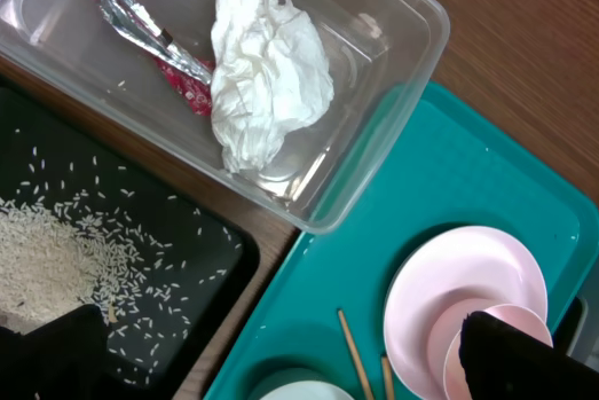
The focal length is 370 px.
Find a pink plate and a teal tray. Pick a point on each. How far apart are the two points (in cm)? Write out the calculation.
Pink plate: at (473, 264), depth: about 38.6 cm
Teal tray: at (458, 178), depth: about 38.6 cm
Difference in the image plane: about 9.1 cm
Depth difference = 38.6 - 38.6 = 0.0 cm
Straight-line distance = sqrt(difference in the image plane^2 + depth difference^2) = sqrt(9.1^2 + 0.0^2) = 9.1 cm
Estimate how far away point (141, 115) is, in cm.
31.8
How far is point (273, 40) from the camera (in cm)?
29.0
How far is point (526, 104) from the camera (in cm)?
39.8
